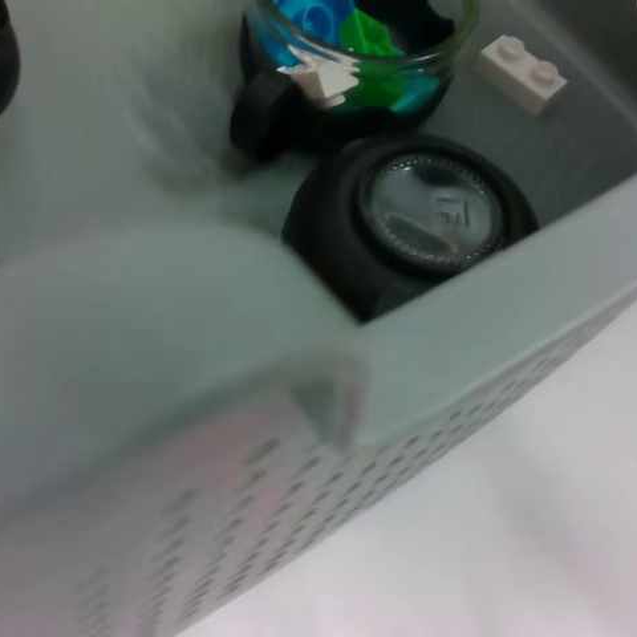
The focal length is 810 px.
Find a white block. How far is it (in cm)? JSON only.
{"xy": [522, 70], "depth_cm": 30.4}
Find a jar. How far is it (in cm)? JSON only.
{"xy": [361, 48], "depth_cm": 26.7}
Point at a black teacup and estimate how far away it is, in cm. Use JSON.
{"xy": [408, 219], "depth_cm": 21.7}
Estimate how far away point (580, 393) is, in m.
0.25
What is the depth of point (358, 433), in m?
0.07
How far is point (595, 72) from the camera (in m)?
0.32
